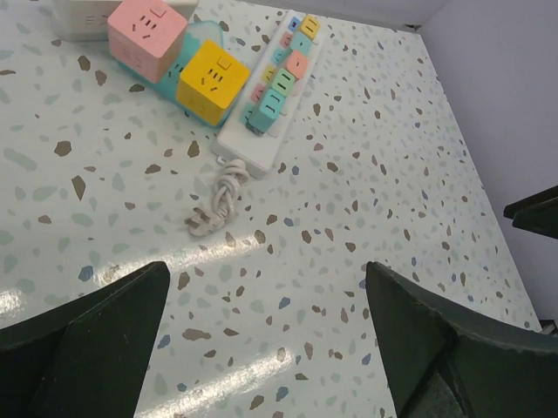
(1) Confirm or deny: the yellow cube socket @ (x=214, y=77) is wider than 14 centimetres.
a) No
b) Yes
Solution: a)
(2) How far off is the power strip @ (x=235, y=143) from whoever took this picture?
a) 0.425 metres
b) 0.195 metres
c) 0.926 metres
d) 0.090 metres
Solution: a)
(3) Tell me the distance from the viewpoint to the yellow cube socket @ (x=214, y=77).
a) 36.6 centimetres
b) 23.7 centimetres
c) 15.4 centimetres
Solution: a)
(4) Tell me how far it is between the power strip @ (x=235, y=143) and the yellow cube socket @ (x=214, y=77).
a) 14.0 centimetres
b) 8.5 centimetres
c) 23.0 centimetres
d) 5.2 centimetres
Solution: b)
